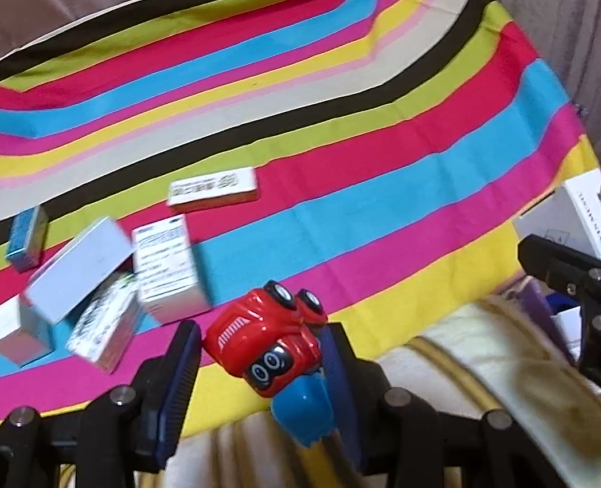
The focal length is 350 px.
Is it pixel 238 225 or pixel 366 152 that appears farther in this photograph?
pixel 366 152

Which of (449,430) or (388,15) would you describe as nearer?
(449,430)

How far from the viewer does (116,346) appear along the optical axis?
21.5cm

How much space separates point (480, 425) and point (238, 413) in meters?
0.168

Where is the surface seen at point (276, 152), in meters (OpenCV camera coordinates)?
(-0.024, -0.095, 0.356)

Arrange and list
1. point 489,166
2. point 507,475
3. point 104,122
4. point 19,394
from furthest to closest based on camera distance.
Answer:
point 104,122 → point 489,166 → point 19,394 → point 507,475

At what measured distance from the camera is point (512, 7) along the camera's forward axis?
0.513m

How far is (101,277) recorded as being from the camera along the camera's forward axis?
222 mm

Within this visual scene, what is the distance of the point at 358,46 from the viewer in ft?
1.621

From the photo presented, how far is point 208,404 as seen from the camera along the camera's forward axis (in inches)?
8.04

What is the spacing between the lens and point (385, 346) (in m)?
0.226

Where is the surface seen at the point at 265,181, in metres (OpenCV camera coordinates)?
(-0.033, -0.059, 0.329)

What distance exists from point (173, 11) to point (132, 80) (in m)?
0.141

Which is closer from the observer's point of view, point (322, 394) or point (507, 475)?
point (507, 475)

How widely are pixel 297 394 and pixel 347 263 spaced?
17.2 centimetres

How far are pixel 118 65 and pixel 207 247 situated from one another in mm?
428

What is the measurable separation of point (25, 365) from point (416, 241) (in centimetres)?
34.1

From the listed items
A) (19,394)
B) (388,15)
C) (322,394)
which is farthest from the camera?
(388,15)

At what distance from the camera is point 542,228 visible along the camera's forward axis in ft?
0.417

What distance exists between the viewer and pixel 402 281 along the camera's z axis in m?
0.256

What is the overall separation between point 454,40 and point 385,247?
348 millimetres

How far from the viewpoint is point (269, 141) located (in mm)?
369

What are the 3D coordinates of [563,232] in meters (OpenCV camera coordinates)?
(0.110, -0.004, 0.116)
